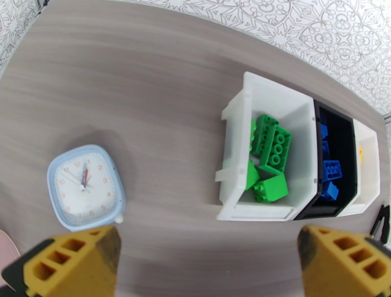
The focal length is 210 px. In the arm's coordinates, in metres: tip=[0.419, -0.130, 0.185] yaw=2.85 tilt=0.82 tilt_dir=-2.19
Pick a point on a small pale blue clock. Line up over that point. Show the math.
Small pale blue clock: pixel (85, 186)
Going straight down, the gripper lands at: (162, 216)
Gap right in the image ~ -0.095 m
Gap up in the image ~ 0.029 m
Image right, in the arm's axes = (cos(yaw), sin(yaw)) = (cos(2.85), sin(2.85)) = (-0.958, 0.287)
Image up, in the arm's axes = (-sin(yaw), cos(yaw)) = (-0.287, -0.958)
Move = gap right * image right + gap up * image up = -0.095 * (-0.958, 0.287) + 0.029 * (-0.287, -0.958) = (0.083, -0.055) m
Goal = tip + move = (0.419, -0.130) + (0.083, -0.055) = (0.502, -0.185) m
Length of the move = sqrt(0.083**2 + (-0.055)**2) = 0.100 m
Lined up already (within 0.02 m)? 0.100 >= 0.02, so no
